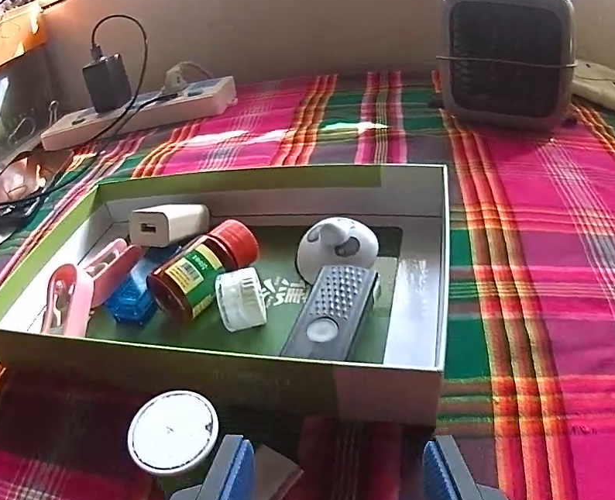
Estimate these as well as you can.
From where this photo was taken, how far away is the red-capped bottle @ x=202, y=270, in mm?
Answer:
228 mm
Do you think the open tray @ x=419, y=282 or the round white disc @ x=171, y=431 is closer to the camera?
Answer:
The round white disc
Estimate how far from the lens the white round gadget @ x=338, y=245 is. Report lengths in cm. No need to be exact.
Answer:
24 cm
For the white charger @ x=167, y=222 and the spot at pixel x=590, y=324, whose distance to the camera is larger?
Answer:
The white charger @ x=167, y=222
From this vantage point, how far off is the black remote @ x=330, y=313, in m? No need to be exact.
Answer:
0.20 m
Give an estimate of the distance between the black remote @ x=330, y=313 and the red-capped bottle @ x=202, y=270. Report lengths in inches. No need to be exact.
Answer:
3 in
